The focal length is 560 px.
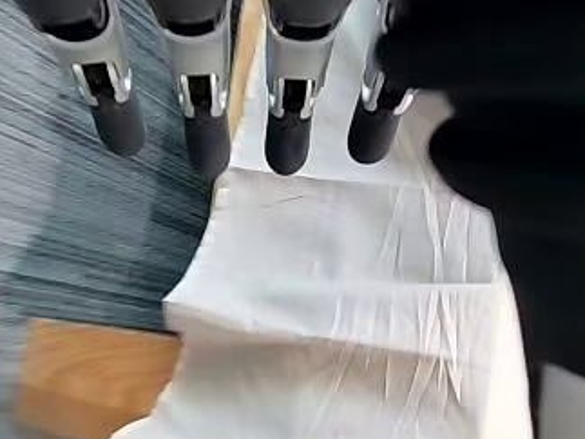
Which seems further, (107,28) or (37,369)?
(37,369)

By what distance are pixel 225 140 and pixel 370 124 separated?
4.3 centimetres

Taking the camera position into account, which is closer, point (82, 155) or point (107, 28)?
point (107, 28)

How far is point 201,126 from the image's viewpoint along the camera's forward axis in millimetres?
165

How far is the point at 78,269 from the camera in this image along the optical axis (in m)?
0.71

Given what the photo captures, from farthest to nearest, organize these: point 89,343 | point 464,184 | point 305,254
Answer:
point 89,343 → point 305,254 → point 464,184

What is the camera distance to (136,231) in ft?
2.61

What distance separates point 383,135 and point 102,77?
0.08 metres

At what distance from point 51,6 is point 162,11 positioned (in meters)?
0.02

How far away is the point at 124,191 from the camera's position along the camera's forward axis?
775 millimetres

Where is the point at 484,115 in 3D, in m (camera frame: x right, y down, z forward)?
(0.022, -0.012, 0.068)

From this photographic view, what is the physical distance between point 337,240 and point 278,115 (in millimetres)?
323

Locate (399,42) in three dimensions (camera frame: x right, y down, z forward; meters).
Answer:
(0.012, -0.020, 0.068)

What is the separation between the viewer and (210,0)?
111 mm

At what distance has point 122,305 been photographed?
2.526 ft

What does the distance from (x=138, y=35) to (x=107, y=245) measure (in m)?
0.30

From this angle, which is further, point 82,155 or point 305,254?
point 82,155

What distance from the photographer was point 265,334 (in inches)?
18.20

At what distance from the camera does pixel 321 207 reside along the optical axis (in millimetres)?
503

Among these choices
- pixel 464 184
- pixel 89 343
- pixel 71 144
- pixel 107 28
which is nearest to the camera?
pixel 464 184

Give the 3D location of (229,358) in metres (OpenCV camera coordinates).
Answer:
(-0.058, 0.126, 0.501)

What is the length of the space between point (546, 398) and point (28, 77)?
69.4cm

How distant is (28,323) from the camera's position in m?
0.64
